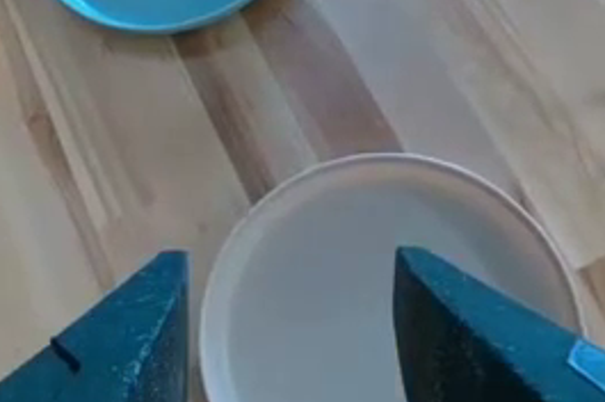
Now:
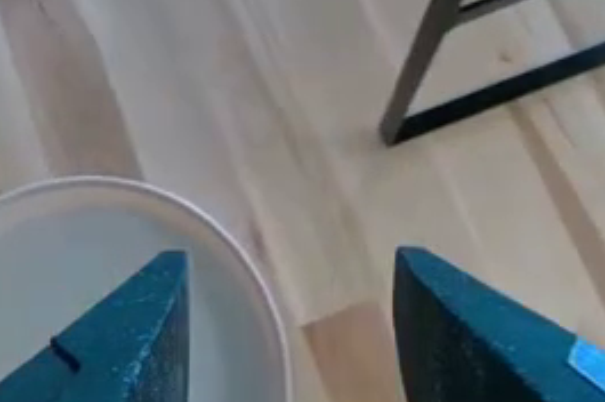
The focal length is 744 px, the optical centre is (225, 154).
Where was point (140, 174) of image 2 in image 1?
[401, 149]
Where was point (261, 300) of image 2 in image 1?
[536, 249]
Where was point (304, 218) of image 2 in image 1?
[562, 172]
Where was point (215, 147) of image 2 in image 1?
[466, 119]
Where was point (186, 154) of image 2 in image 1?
[440, 128]
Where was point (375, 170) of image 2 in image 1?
out of view
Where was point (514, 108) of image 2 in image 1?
out of view
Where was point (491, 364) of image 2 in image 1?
on the gripper
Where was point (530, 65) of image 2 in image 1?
out of view
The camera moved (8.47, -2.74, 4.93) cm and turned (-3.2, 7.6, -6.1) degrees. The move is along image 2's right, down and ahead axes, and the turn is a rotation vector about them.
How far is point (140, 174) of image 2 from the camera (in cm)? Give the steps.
Match in image 1: (401, 149)
Lens distortion: small
Without the rotation = (401, 149) rotated by (3.2, -7.6, 6.1) degrees = (301, 121)
Shift in x = 301 − 140 = 161 px
Pixels from centre = 301 − 225 = 76 px
Depth = (focal length × move right − pixels from centre × move ahead) ÷ shift = (744 × 8.47 − 76 × 4.93) ÷ 161 = (6301.68 − 374.68) ÷ 161 = 5927 ÷ 161 = 36.8 cm
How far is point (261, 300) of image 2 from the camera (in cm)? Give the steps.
Match in image 1: (536, 249)
Lens distortion: small
Without the rotation = (536, 249) rotated by (3.2, -7.6, 6.1) degrees = (415, 230)
Shift in x = 415 − 261 = 154 px
Pixels from centre = 415 − 225 = 190 px
Depth = (focal length × move right − pixels from centre × move ahead) ÷ shift = (744 × 8.47 − 190 × 4.93) ÷ 154 = (6301.68 − 936.7) ÷ 154 = 5364.98 ÷ 154 = 34.8 cm
